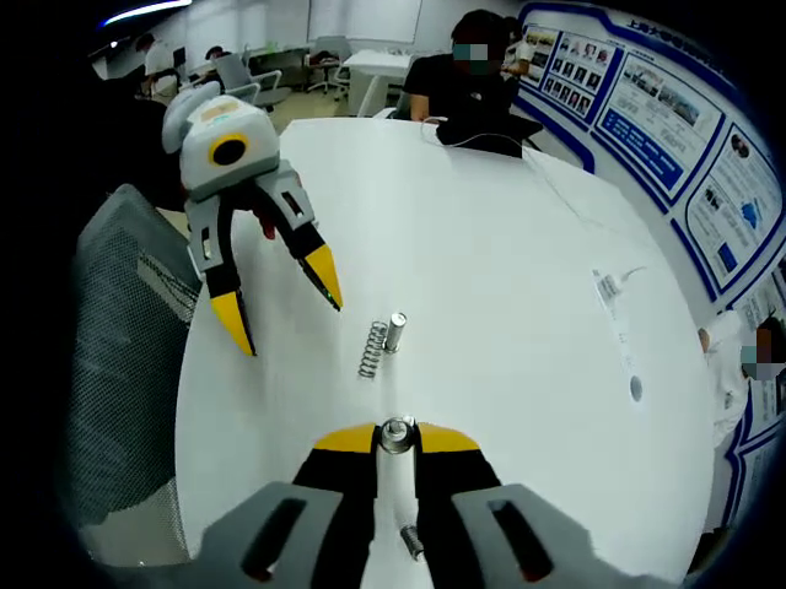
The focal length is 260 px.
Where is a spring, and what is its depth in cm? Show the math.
Pixel: (372, 352)
Endpoints: (365, 377), (381, 322)
Size in pixels = sqrt((381 - 365)**2 + (377 - 322)**2) = 57 px
Physical size ~ 5.5 cm
Depth = focal length * physical size / size in pixels = 260 * 5.5 / 57 = 25.1 cm
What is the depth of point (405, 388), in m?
0.225
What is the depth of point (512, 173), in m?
0.473
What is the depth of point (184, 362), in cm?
19.9
